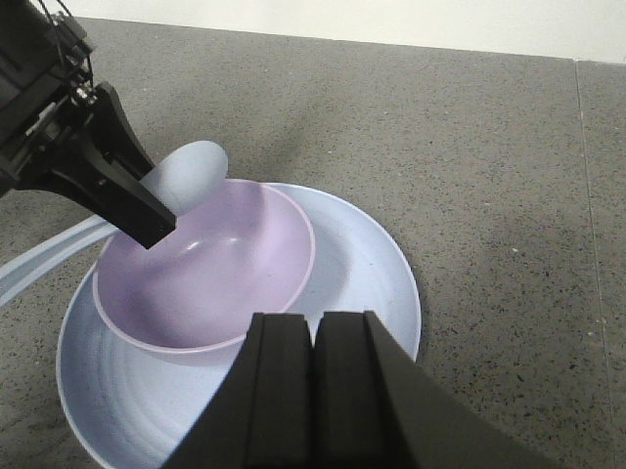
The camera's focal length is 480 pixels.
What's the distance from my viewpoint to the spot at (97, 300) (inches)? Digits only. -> 11.0
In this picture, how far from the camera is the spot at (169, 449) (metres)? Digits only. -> 0.268
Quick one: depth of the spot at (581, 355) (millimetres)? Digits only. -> 306
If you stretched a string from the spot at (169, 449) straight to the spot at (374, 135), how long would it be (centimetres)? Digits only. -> 32.1
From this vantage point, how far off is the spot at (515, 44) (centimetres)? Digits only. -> 55.1
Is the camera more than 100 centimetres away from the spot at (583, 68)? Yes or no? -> no
